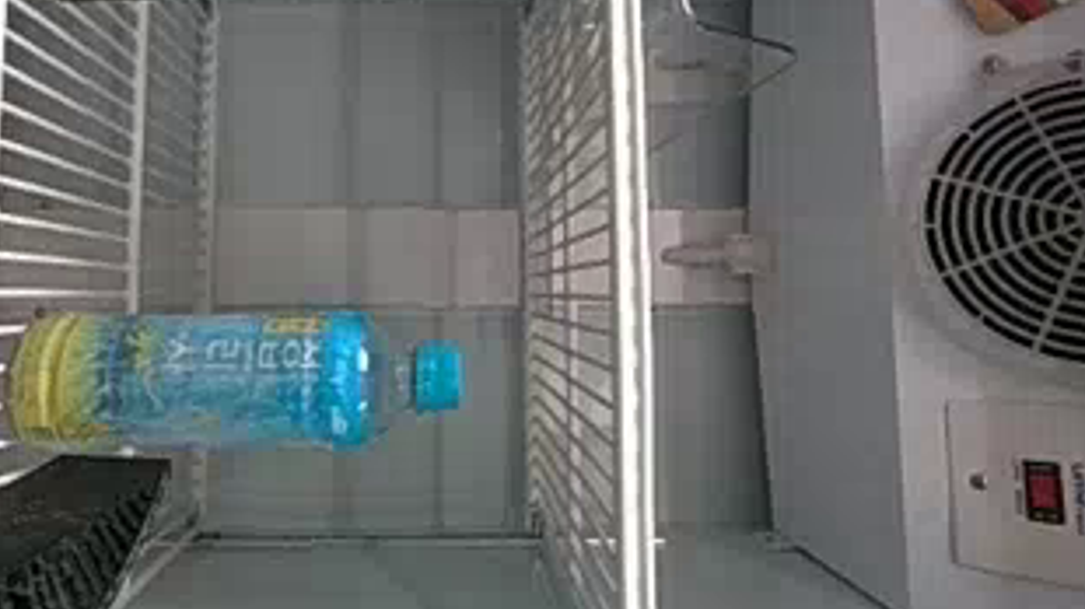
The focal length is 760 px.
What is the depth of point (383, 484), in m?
0.67
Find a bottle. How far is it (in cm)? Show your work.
Location: (124, 379)
Edge pixels: (11, 384), (459, 378)
Size in pixels = sqrt((459 - 11)**2 + (384 - 378)**2) = 448 px
True size ~ 20.5 cm
Depth = focal length * true size / size in pixels = 760 * 20.5 / 448 = 34.8 cm
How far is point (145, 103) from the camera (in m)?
0.49
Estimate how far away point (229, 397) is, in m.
0.34
